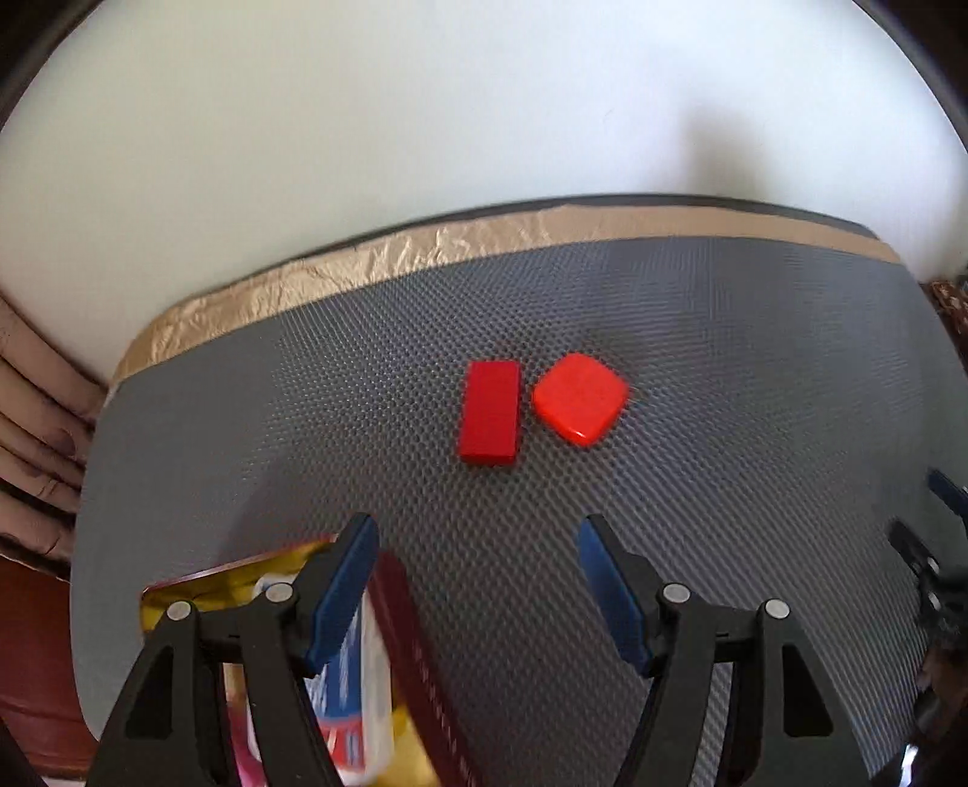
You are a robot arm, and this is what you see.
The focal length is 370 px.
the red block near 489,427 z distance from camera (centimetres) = 20.0
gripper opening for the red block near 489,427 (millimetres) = 30
